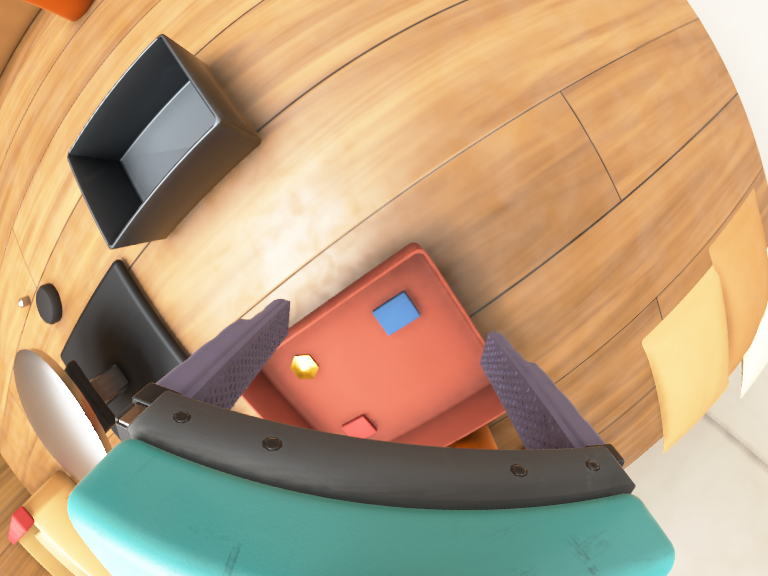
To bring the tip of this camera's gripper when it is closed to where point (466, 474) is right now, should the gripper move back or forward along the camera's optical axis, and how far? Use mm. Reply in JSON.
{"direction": "back", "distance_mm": 142}

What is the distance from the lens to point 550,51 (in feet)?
0.837

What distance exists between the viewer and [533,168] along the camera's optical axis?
0.288 metres

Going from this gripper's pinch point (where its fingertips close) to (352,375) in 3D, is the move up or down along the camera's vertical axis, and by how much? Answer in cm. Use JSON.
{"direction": "down", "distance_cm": 6.4}

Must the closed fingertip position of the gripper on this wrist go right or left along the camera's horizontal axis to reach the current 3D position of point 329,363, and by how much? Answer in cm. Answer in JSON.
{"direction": "left", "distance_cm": 6.0}

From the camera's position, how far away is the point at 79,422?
0.196m

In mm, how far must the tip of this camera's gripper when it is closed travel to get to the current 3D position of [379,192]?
150

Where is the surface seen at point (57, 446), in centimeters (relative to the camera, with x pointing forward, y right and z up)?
(21.1, -38.6, -18.7)

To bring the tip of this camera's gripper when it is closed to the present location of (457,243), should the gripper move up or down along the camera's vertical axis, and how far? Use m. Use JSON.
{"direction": "up", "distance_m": 0.073}

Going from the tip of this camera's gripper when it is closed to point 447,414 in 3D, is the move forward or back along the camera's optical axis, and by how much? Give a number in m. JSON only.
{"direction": "forward", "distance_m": 0.130}

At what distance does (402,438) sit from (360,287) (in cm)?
19.8

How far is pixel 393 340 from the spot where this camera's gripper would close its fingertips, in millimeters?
123

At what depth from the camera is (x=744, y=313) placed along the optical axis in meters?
0.295

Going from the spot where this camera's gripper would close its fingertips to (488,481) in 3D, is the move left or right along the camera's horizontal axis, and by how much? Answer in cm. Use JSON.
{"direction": "right", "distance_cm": 2.1}

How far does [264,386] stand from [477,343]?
0.231 meters

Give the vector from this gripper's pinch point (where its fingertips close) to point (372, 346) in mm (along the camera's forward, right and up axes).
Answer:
(123, -14, -30)

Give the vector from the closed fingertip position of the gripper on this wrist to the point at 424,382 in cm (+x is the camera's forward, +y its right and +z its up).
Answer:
(13.2, 4.1, -7.2)

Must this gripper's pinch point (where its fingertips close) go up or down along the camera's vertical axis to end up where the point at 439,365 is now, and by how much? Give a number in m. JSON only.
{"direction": "down", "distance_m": 0.052}

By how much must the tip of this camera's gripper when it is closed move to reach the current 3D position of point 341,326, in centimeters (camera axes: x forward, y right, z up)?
(11.8, -4.5, -0.9)

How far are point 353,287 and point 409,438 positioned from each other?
187mm
